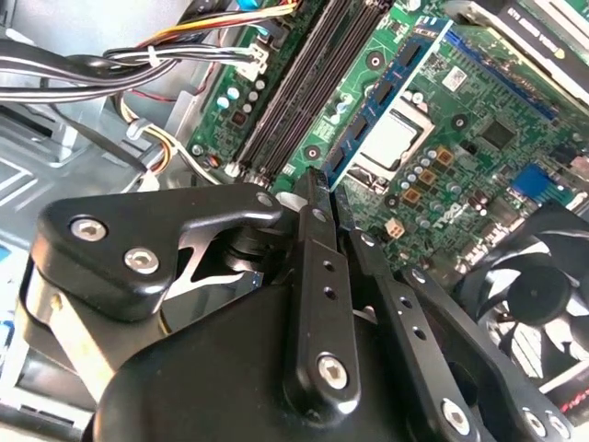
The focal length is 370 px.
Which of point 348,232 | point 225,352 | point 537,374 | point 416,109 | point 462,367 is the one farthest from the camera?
point 416,109

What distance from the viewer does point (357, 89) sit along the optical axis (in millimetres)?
245

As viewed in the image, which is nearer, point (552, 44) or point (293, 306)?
point (293, 306)

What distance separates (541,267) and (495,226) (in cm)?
8.2

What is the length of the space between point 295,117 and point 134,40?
0.121 metres

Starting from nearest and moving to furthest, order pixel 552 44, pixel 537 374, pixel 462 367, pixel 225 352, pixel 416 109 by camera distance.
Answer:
pixel 225 352
pixel 462 367
pixel 552 44
pixel 537 374
pixel 416 109

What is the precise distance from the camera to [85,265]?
0.069 m

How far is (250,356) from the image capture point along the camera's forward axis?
71mm

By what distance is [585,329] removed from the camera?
17.9 cm

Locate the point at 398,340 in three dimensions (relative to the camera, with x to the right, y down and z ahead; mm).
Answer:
(24, 28, 82)

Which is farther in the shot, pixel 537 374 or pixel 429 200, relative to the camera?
pixel 429 200

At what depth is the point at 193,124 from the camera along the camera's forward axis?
267 millimetres

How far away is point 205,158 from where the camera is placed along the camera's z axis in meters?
0.270

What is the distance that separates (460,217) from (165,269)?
0.890ft

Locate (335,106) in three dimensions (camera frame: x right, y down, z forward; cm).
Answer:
(2.9, -7.7, 25.0)

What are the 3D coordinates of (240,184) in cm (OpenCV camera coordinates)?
(-1.7, -1.1, 11.9)

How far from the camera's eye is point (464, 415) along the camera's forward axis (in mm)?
68

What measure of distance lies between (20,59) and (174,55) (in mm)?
66

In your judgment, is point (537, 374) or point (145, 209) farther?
point (537, 374)

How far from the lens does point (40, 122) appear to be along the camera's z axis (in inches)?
10.39

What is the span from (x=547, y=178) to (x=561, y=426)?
233mm

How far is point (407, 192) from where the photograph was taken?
27.4 cm
